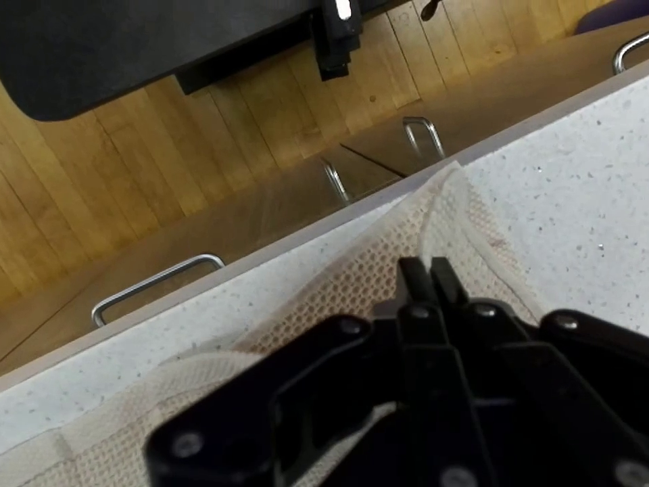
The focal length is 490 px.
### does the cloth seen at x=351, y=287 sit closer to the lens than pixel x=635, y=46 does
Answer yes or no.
Yes

